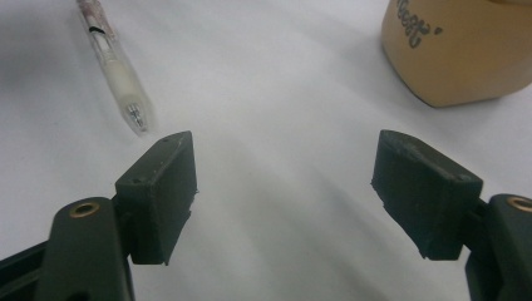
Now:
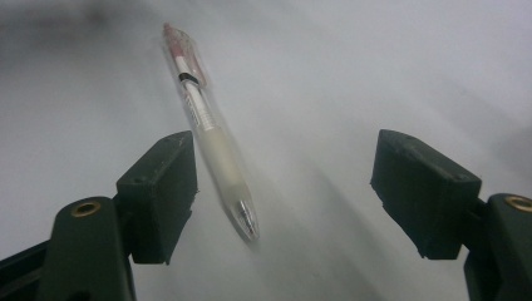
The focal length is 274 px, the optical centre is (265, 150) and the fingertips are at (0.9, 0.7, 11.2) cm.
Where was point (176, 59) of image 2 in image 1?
[87, 18]
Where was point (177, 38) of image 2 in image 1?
[88, 3]
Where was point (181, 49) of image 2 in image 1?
[92, 12]
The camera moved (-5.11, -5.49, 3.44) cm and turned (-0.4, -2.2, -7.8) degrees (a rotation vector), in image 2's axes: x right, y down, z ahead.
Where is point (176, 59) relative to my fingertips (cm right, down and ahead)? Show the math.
Same point in image 1: (87, 18)
Lens distortion: small
Corrected for the turn = (87, 18) rotated by (0.4, 2.2, 7.8) degrees = (120, -3)
Disparity in y = -3 − 59 = -62 px
Pixels from centre = -3 − 150 = -153 px
Depth = (focal length × move down − pixels from centre × move ahead) / disparity = (274 × (-5.49) − (-153) × 3.44) / (-62) = (-1504.26 − (-526.32)) / (-62) = -977.94 / (-62) = 15.8 cm
Right of the camera = (x − centre x) × depth / focal length = (176 − 265) × 15.8 / 274 = -5.1 cm
Down from the camera = (y − centre y) × depth / focal length = (59 − 150) × 15.8 / 274 = -5.2 cm
From the fingertips = (right, down, depth) − fingertips = (-5.1, -5.2, 15.8) − (0.9, 0.7, 11.2) = (-6.0, -5.9, 4.6) cm
Between the fingers? no
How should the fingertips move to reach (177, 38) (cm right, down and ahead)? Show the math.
Same point in image 1: (88, 3)
Lens distortion: small
Corrected for the turn = (88, 3) rotated by (0.4, 2.2, 7.8) degrees = (123, -18)
Disparity in y = -18 − 38 = -56 px
Pixels from centre = -18 − 150 = -168 px
Depth = (focal length × move down − pixels from centre × move ahead) / disparity = (274 × (-5.49) − (-168) × 3.44) / (-56) = (-1504.26 − (-577.92)) / (-56) = -926.34 / (-56) = 16.5 cm
Right of the camera = (x − centre x) × depth / focal length = (177 − 265) × 16.5 / 274 = -5.3 cm
Down from the camera = (y − centre y) × depth / focal length = (38 − 150) × 16.5 / 274 = -6.7 cm
From the fingertips = (right, down, depth) − fingertips = (-5.3, -6.7, 16.5) − (0.9, 0.7, 11.2) = (-6.2, -7.4, 5.3) cm
Between the fingers? no
